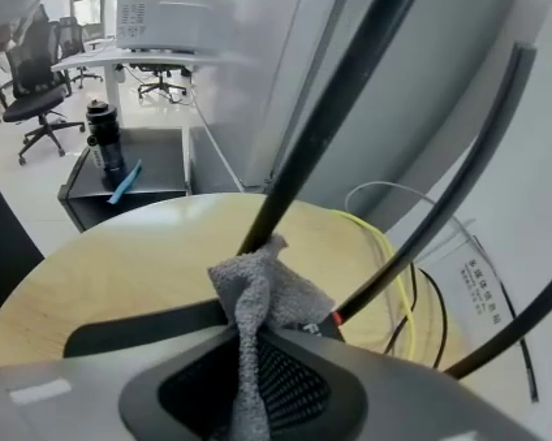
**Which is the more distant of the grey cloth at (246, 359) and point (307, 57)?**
Point (307, 57).

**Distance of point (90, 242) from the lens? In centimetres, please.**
14 cm.

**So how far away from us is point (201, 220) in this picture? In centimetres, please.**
20 cm.

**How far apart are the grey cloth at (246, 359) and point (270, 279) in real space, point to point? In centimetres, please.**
5 cm.

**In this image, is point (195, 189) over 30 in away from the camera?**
Nope.

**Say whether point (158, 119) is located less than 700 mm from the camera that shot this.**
Nope.

